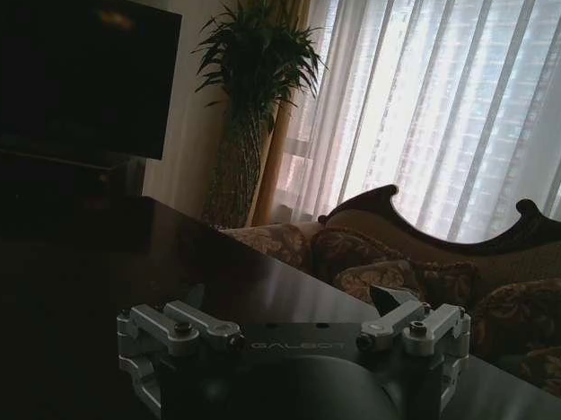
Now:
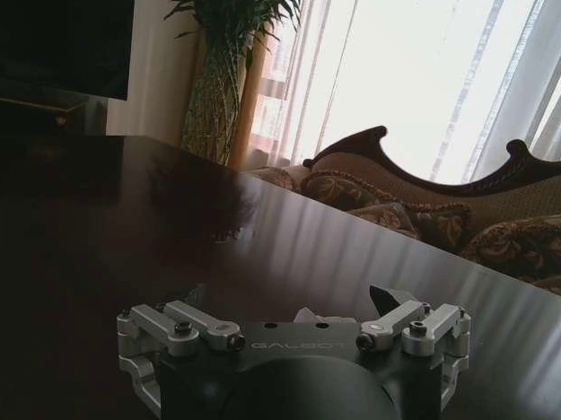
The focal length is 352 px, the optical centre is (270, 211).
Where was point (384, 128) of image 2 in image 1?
[395, 187]
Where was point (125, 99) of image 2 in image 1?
[160, 159]
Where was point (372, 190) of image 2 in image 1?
[379, 247]
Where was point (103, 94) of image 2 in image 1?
[143, 155]
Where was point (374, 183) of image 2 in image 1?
[384, 240]
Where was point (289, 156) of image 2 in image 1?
[311, 211]
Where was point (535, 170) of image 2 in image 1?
[547, 231]
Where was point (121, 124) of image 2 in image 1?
[156, 181]
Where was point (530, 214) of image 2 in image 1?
[545, 277]
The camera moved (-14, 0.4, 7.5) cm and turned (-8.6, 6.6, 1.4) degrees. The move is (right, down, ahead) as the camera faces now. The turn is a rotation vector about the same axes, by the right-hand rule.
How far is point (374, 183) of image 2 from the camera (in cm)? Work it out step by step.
Match in image 1: (384, 240)
Lens distortion: small
With the camera's turn undone = (384, 240) rotated by (8.6, -6.6, -1.4) degrees = (341, 185)
Disparity in x = 341 − 374 = -33 px
Pixels from centre = 341 − 270 = 71 px
Depth = (focal length × move right − pixels from centre × move ahead) / disparity = (352 × (-14) − 71 × 7.5) / (-33) = (-4928 − 532.5) / (-33) = -5460.5 / (-33) = 165.5 cm
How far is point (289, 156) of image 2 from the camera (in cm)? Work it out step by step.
Match in image 1: (311, 211)
Lens distortion: small
With the camera's turn undone = (311, 211) rotated by (8.6, -6.6, -1.4) degrees = (270, 157)
Disparity in x = 270 − 289 = -19 px
Pixels from centre = 270 − 270 = 0 px
Depth = (focal length × move right − pixels from centre × move ahead) / disparity = (352 × (-14) − 0 × 7.5) / (-19) = (-4928 − 0) / (-19) = -4928 / (-19) = 259.4 cm
